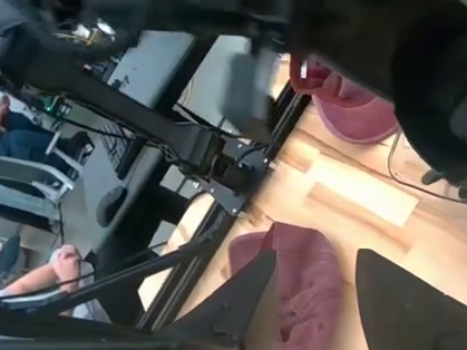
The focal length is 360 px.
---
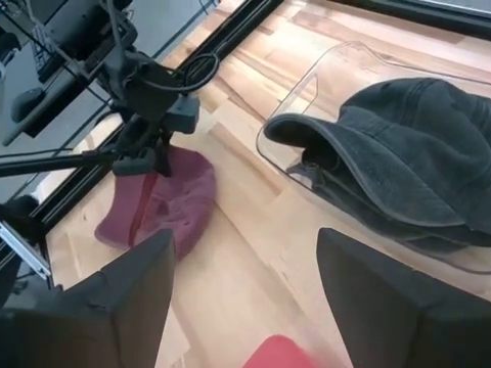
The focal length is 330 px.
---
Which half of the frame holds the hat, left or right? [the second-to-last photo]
Right.

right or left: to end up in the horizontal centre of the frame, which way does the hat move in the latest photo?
Right.

